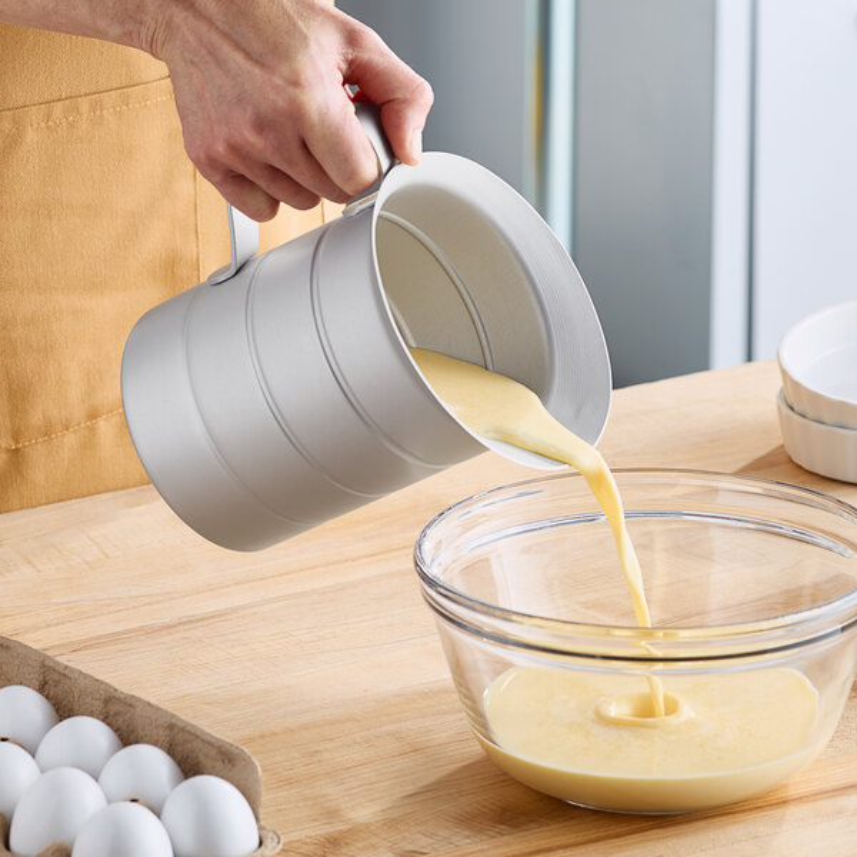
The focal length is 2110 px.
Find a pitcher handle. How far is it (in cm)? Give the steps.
Pixel: (250, 227)
Edges: (207, 280), (383, 126)
Size in pixels = √((383 - 207)² + (280 - 126)²) = 234 px
True size ≈ 11.0 cm
Depth = focal length · true size / size in pixels = 2110 · 11.0 / 234 = 99.2 cm
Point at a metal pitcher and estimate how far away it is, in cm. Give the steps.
Pixel: (340, 362)
Edges: (139, 452), (567, 254)
Size in pixels = √((567 - 139)² + (452 - 254)²) = 472 px
True size ≈ 21.8 cm
Depth = focal length · true size / size in pixels = 2110 · 21.8 / 472 = 97.5 cm
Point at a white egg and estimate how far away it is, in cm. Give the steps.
Pixel: (53, 810)
Edges: (10, 847), (92, 779)
Size in pixels = √((92 - 10)² + (847 - 779)²) = 107 px
True size ≈ 4.3 cm
Depth = focal length · true size / size in pixels = 2110 · 4.3 / 107 = 84.8 cm
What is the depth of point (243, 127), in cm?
98.8
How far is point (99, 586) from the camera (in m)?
1.126
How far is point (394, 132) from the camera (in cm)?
98.1
